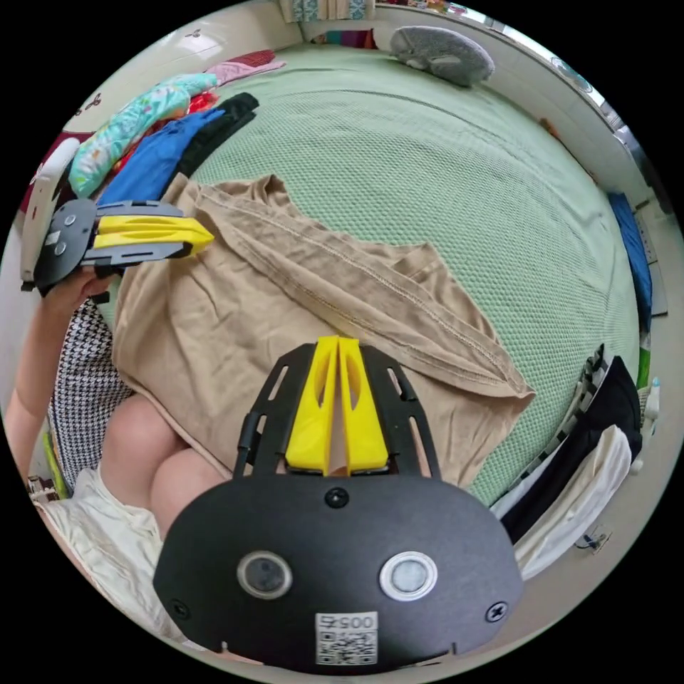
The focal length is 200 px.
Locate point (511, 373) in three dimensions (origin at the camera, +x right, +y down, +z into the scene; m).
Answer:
(0.166, 0.028, 0.155)

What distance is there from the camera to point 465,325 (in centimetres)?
16.3

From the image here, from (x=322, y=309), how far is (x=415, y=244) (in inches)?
4.38

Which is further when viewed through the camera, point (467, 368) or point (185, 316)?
point (185, 316)

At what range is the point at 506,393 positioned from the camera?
0.491ft

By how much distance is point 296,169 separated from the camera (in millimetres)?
186

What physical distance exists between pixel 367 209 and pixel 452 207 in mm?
99

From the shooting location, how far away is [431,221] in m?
0.173

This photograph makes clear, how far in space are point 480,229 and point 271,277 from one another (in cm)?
23.4

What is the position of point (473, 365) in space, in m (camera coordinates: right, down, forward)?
(0.117, 0.017, 0.157)

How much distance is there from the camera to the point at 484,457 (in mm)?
158

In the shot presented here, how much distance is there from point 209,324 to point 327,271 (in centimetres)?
13.3

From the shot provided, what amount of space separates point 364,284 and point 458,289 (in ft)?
0.296

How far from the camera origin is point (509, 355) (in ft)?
0.528

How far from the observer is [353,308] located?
173mm

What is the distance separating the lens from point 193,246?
0.508 feet

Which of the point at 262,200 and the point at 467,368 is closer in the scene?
the point at 467,368

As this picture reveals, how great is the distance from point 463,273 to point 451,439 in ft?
0.530

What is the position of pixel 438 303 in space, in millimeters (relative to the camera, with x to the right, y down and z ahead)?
(86, -39, 167)

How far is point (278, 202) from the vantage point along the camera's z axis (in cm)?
18.1
